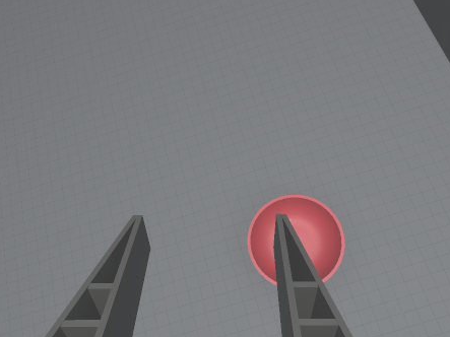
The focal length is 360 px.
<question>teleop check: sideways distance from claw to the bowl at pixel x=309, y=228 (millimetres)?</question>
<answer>right by 87</answer>
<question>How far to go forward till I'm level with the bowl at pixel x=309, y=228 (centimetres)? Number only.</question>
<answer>17.5</answer>
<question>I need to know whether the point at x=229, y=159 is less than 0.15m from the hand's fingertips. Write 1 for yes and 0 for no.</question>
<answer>0</answer>
